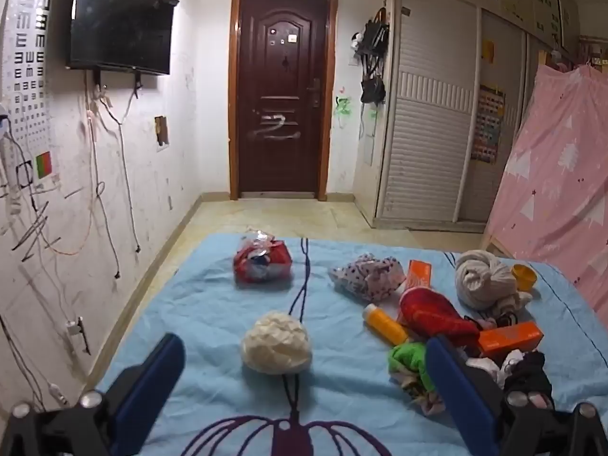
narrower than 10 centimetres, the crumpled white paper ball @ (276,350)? yep
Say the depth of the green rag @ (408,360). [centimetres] 19 centimetres
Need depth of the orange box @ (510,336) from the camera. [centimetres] 21 centimetres
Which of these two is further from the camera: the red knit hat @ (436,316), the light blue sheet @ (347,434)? the red knit hat
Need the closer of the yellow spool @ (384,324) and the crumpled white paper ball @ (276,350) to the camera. the crumpled white paper ball
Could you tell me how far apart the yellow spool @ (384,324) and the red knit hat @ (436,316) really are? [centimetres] 5 centimetres
